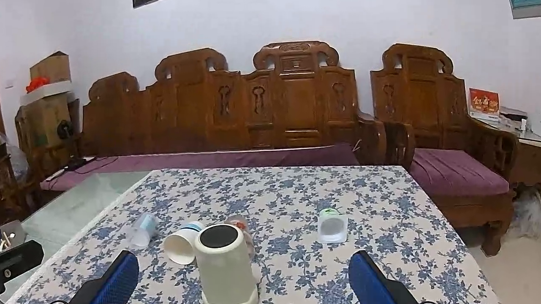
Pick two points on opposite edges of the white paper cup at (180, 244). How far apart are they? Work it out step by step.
True size ~ 8.9 cm
Edges: (175, 263), (187, 222)
Size in the image = sqrt((187 - 175)**2 + (263 - 222)**2) = 43 px
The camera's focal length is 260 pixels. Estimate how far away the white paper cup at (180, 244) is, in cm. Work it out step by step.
Distance = focal length * true size / size in the image = 260 * 8.9 / 43 = 53.8 cm
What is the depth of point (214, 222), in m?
0.64
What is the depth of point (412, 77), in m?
1.26
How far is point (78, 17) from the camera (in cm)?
163.8
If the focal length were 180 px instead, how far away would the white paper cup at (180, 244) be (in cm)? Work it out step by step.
Distance = focal length * true size / size in the image = 180 * 8.9 / 43 = 37.3 cm
